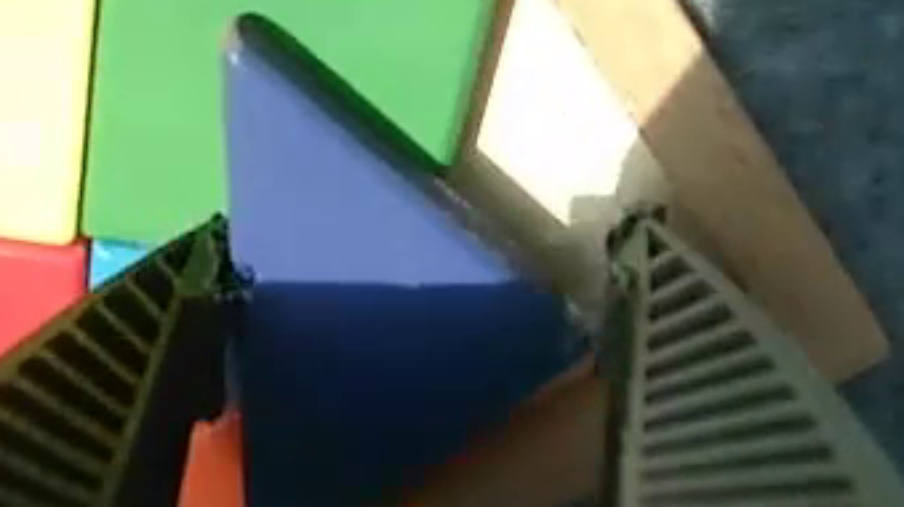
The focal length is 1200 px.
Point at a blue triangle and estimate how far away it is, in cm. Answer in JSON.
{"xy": [364, 324], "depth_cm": 11.6}
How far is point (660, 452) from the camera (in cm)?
9.0
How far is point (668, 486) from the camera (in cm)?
8.7
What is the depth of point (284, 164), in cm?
11.1
